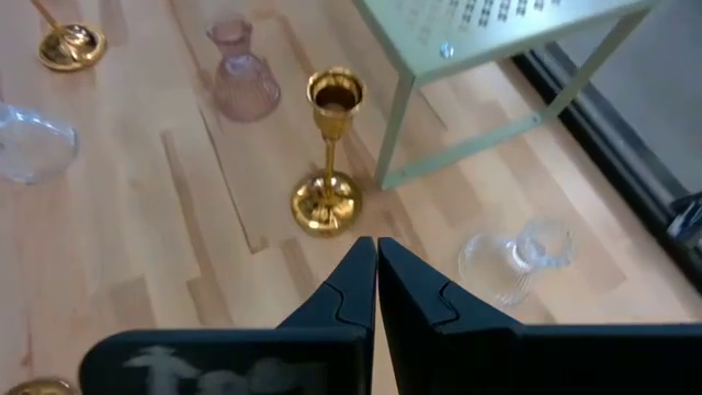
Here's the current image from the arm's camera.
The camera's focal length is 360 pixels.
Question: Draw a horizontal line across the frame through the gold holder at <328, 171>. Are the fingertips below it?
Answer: Yes.

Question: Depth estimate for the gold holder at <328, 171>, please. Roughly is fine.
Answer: 0.27 m.

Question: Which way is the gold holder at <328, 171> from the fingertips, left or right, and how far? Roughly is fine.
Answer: 0.03 m to the left.

